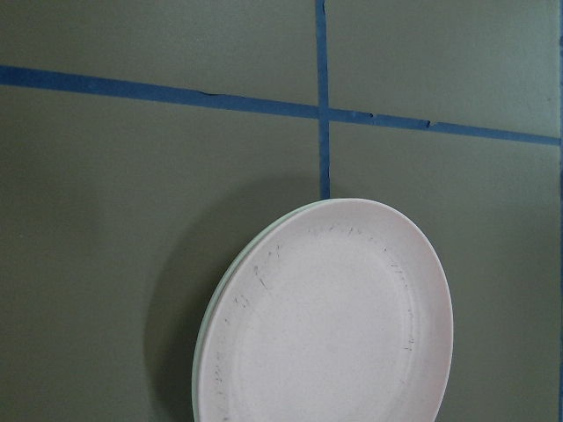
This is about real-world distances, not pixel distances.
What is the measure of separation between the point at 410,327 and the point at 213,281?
0.179m

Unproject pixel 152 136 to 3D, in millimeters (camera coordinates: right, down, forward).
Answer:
(-79, -47, 250)

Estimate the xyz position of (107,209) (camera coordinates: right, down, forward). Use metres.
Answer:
(-0.101, -0.002, 0.238)

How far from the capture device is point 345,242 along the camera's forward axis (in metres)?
0.308

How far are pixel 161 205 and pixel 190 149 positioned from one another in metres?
0.041

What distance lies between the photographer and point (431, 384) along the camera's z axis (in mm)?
347

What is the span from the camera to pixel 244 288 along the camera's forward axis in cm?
26.8

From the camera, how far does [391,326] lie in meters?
0.339

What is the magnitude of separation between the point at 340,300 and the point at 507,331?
0.880ft

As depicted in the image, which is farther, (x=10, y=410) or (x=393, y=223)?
(x=393, y=223)

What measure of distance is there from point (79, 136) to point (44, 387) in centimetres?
13.9

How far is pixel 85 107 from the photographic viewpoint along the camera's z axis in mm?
231

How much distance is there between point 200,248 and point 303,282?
0.078m

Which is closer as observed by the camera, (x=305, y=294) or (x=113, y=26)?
(x=113, y=26)

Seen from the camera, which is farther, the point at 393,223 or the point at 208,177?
the point at 393,223

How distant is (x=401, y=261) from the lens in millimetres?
332

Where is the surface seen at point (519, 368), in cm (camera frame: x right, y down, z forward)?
(28.0, 18.3, 48.0)

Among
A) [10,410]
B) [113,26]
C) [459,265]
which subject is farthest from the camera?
[459,265]

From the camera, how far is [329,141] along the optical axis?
1.062ft

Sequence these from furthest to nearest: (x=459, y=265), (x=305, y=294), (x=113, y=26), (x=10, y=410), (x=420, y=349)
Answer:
1. (x=459, y=265)
2. (x=420, y=349)
3. (x=305, y=294)
4. (x=113, y=26)
5. (x=10, y=410)

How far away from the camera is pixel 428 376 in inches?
13.70

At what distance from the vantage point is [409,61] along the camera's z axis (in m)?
0.370

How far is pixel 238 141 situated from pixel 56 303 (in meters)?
0.148
